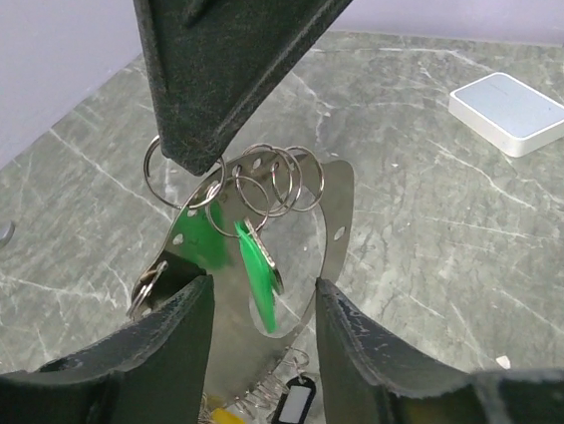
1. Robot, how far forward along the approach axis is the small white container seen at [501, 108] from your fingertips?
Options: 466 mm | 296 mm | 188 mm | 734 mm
296 mm
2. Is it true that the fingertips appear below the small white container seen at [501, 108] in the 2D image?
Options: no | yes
yes
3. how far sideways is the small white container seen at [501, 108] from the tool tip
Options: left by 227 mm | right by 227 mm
right by 227 mm
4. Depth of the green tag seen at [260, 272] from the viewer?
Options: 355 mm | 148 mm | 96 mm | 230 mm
148 mm
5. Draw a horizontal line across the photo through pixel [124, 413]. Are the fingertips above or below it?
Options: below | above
above
